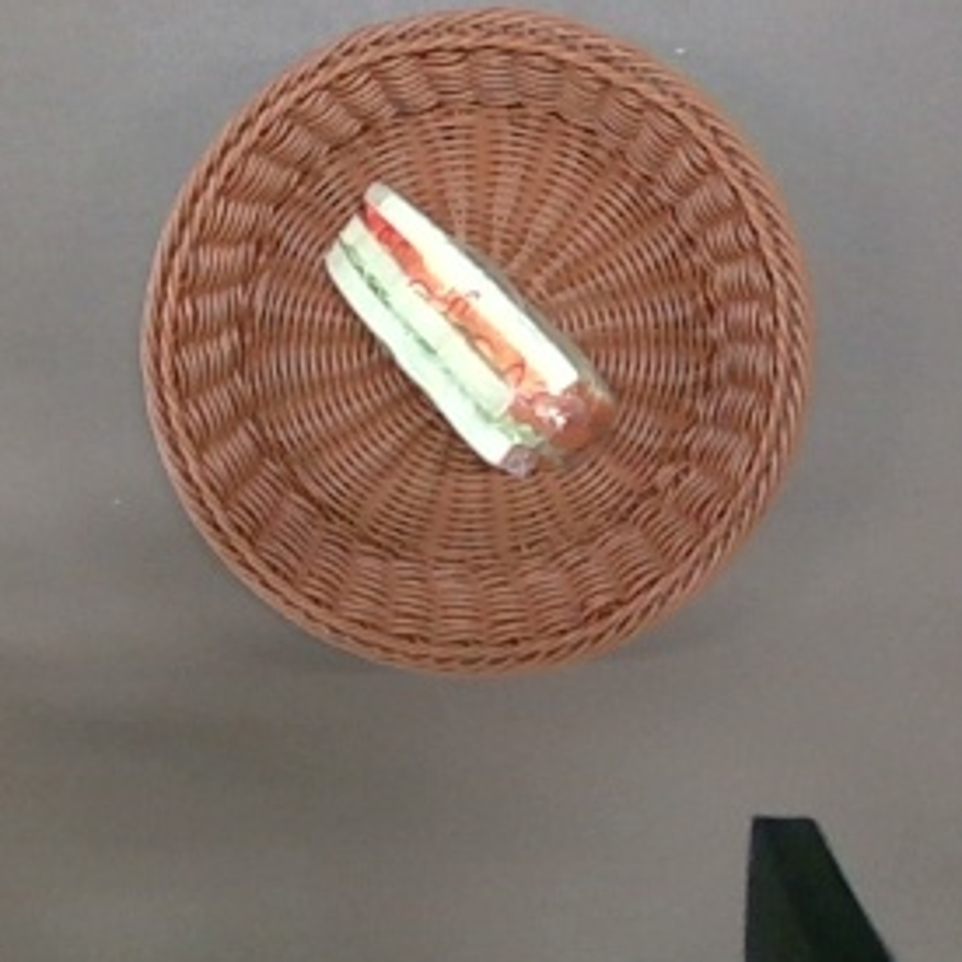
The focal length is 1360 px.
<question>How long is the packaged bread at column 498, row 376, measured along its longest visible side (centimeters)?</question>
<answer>13.5 cm</answer>
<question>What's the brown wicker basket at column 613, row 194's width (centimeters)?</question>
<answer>28.0 cm</answer>
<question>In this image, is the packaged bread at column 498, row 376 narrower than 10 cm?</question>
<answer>yes</answer>
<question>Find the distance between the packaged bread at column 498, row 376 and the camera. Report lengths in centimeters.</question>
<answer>54.6 cm</answer>
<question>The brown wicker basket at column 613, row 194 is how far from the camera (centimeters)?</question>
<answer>60.7 cm</answer>
